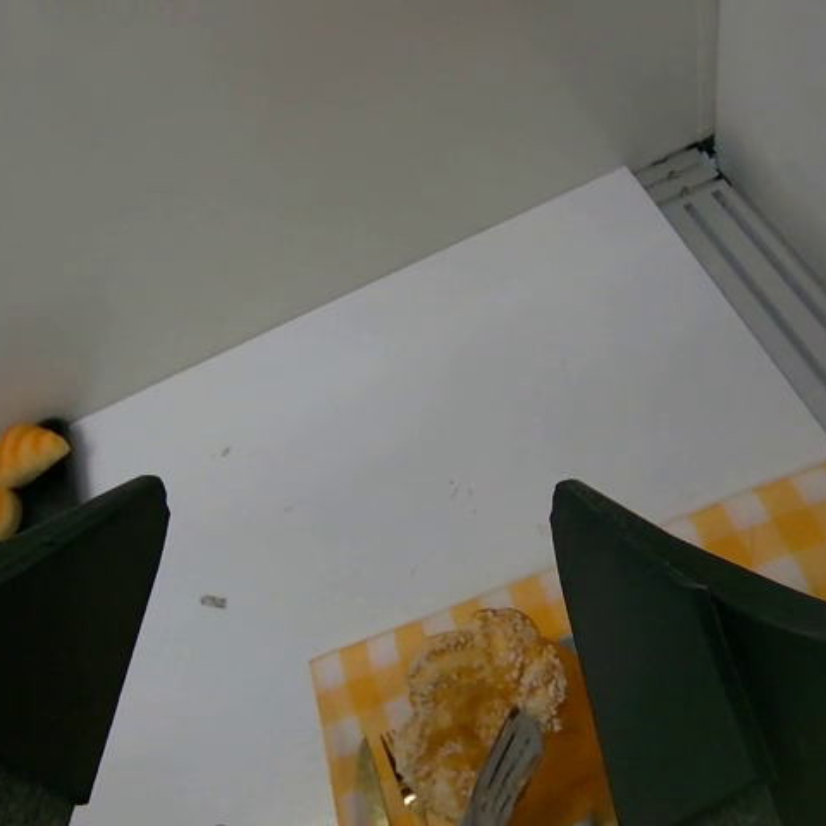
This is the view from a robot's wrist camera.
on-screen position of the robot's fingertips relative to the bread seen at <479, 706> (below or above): Above.
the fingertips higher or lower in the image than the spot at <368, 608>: Higher.
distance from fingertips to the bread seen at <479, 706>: 316 millimeters.
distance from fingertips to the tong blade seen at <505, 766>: 298 millimeters.
